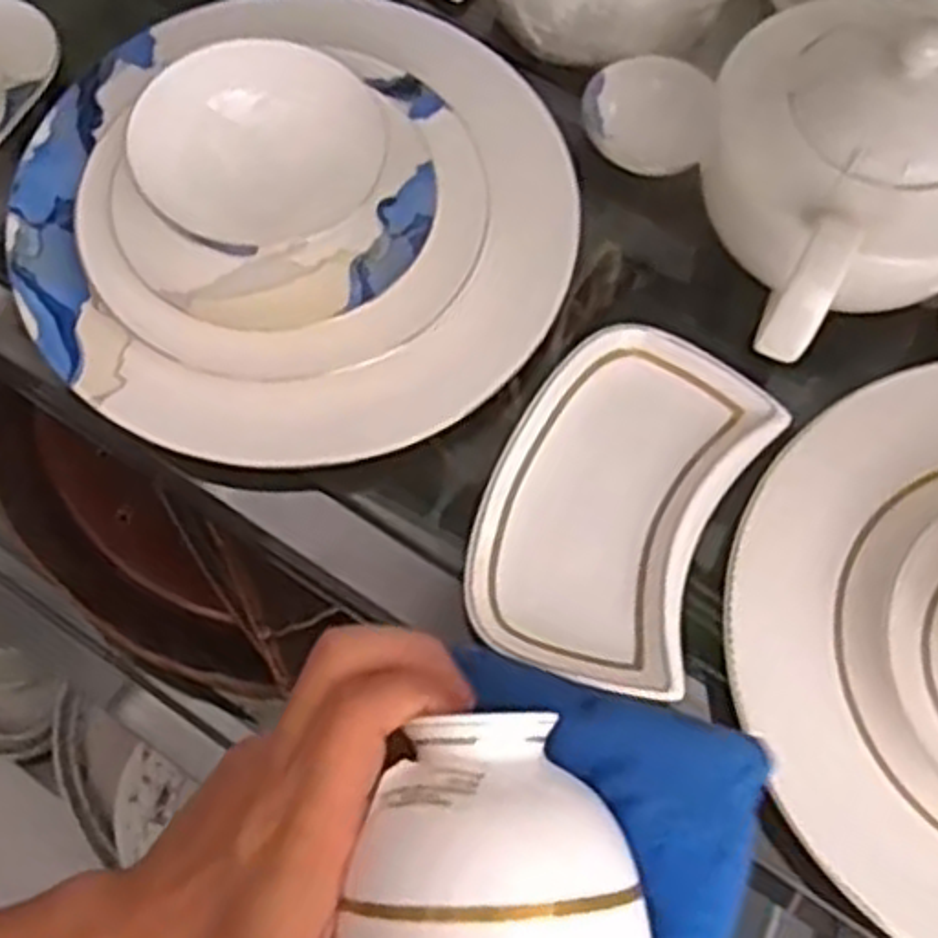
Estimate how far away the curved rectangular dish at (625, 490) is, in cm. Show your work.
Edge pixels: (680, 337), (551, 672)
Physical size ≈ 15.3 cm
Size in pixels = √((680 − 551)² + (672 − 337)²) = 359 px
Focal length ≈ 1140 px
Distance from the camera = focal length × physical size ÷ size in pixels = 1140 × 15.3 ÷ 359 = 48.6 cm
